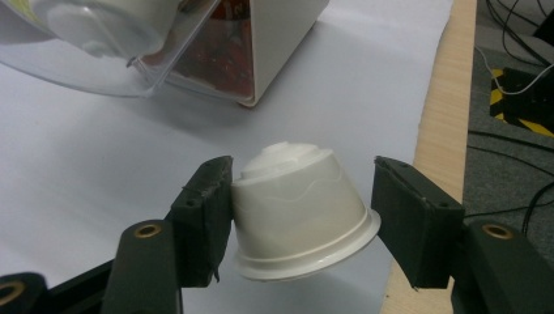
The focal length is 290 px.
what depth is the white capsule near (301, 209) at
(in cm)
approx. 8.3 centimeters
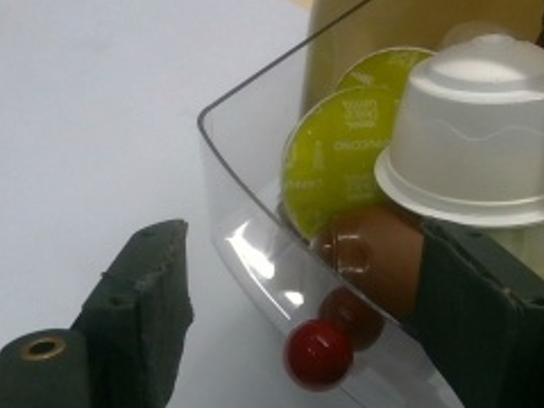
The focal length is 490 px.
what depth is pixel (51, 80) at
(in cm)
approx. 36.5 centimeters
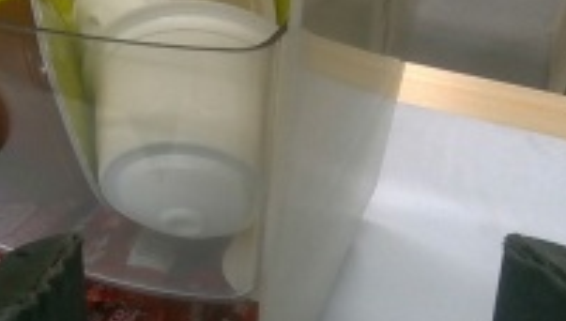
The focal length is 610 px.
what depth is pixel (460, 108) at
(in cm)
approx. 42.5 centimeters
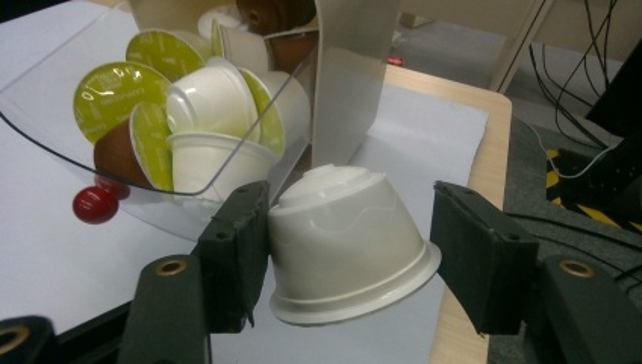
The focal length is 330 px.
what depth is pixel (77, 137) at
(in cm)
approx. 17.6 centimeters
